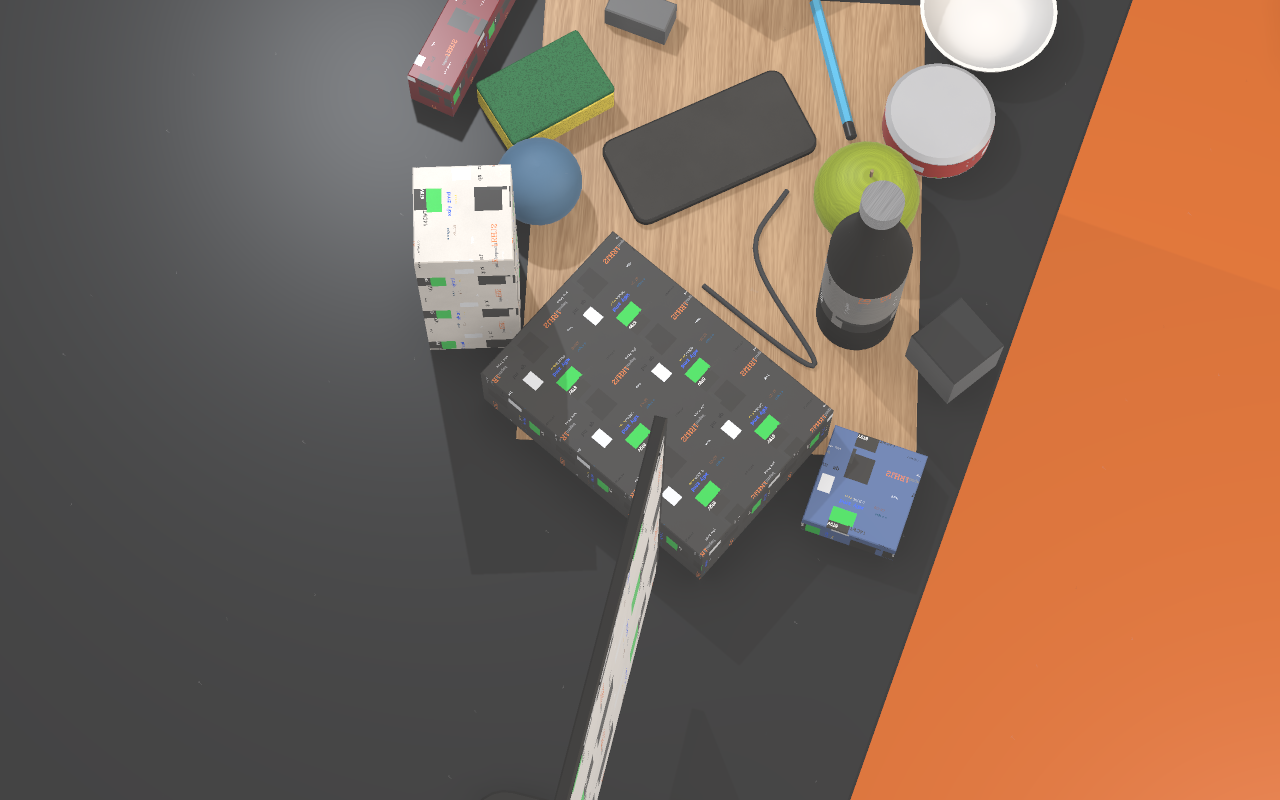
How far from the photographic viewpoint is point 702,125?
85.57 inches

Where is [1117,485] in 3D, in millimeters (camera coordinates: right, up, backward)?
(505, -90, -2960)

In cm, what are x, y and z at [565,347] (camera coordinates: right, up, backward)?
(-5.5, 3.9, -205.9)

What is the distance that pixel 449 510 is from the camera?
6.843 ft

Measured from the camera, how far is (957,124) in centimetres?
214.7

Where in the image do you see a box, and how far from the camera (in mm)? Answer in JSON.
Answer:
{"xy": [640, 369], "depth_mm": 2054}

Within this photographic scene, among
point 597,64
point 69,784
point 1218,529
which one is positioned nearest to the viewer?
point 69,784

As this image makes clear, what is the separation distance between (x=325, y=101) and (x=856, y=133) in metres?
0.415

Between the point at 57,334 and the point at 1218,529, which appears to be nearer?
the point at 57,334

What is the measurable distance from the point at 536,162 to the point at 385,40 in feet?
0.627

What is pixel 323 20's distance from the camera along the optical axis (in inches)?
86.88

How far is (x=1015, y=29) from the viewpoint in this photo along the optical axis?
220.6 centimetres

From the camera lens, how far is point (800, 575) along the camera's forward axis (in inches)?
81.63

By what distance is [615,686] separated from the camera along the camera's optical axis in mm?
1800

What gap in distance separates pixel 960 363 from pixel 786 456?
0.501 feet

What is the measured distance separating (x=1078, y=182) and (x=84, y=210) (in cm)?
128.9

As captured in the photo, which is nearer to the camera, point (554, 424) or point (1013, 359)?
point (554, 424)

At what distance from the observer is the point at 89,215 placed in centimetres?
215.5
